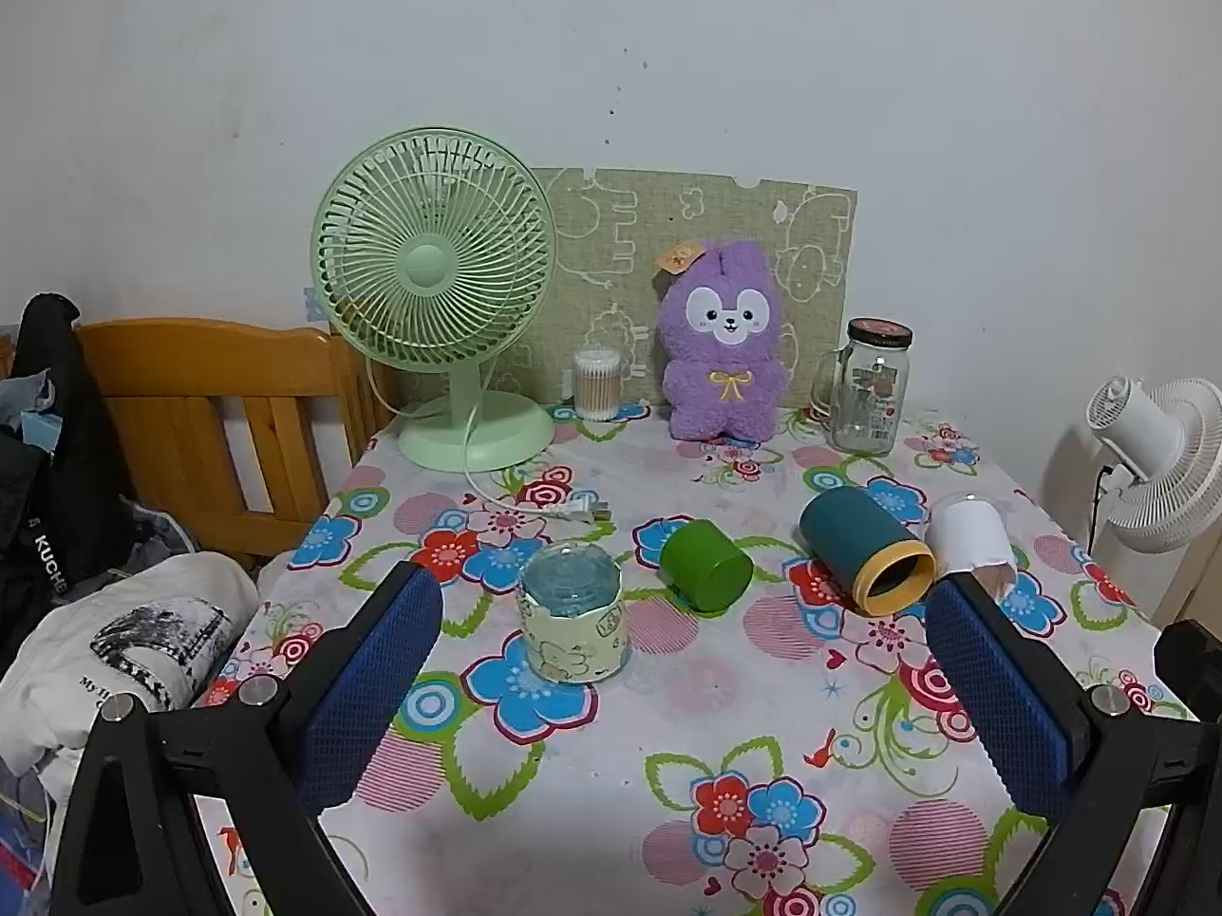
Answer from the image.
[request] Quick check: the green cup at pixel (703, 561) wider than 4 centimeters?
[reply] Yes.
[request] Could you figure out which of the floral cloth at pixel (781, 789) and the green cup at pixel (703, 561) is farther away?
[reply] The green cup.
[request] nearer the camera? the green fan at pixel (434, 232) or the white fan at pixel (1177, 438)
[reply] The green fan.
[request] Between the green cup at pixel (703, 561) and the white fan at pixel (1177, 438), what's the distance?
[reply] ~75.4 centimeters.
